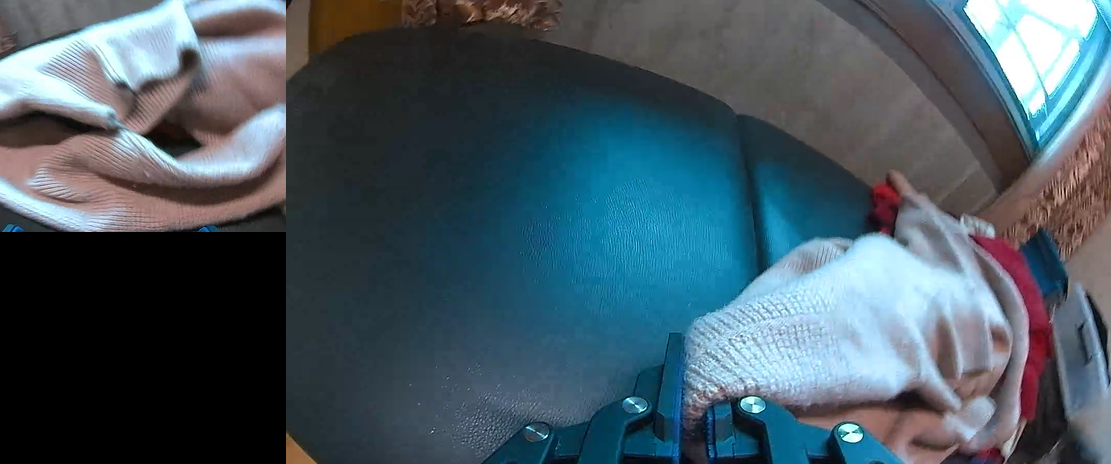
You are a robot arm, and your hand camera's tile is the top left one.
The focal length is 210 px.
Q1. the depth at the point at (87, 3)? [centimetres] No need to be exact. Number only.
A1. 68

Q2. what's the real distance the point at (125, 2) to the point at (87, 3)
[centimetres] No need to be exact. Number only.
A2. 14

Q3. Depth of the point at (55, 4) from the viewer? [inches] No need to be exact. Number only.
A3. 27

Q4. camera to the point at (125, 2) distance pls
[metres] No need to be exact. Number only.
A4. 0.66

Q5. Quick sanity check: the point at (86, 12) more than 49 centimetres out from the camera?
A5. Yes

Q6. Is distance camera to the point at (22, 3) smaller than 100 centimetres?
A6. Yes

